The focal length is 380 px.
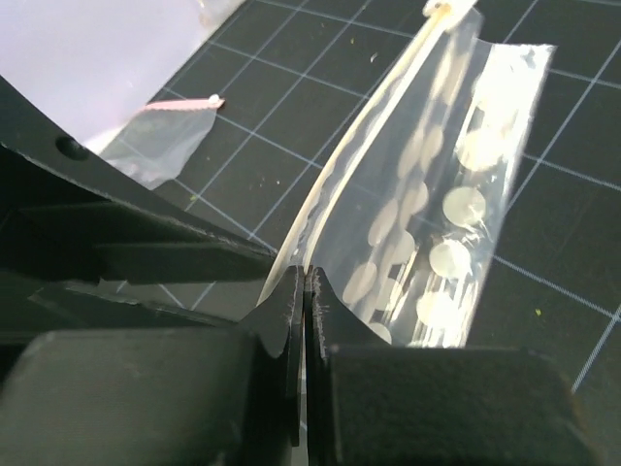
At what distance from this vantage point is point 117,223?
12.5 centimetres

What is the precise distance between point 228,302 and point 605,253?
34.3 centimetres

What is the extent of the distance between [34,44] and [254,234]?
0.40m

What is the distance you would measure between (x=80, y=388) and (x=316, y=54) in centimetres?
55.2

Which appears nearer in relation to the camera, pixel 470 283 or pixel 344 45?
pixel 470 283

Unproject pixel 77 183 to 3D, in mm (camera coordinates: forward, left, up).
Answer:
(112, 70, 15)

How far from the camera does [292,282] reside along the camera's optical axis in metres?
0.12

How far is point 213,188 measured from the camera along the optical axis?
0.47 metres

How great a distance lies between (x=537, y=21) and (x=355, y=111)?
0.23 meters

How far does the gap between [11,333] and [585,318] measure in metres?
0.35

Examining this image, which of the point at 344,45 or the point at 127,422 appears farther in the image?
the point at 344,45

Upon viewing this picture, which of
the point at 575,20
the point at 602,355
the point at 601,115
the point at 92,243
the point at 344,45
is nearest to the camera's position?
the point at 92,243

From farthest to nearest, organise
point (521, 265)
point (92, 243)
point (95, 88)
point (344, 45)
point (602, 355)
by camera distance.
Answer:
point (95, 88) → point (344, 45) → point (521, 265) → point (602, 355) → point (92, 243)

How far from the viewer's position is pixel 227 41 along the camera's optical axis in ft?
1.97

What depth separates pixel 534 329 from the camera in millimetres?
299

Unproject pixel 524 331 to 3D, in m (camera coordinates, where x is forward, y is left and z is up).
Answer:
(0.301, -0.170, -0.079)

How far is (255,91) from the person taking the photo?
52.6 cm

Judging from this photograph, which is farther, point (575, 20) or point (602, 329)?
point (575, 20)

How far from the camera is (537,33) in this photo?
1.380ft

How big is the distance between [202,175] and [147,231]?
0.38m

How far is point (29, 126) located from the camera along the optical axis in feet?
0.36

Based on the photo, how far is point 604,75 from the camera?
37.4cm

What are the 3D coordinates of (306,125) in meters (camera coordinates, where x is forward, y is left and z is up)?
(0.469, 0.007, 0.132)
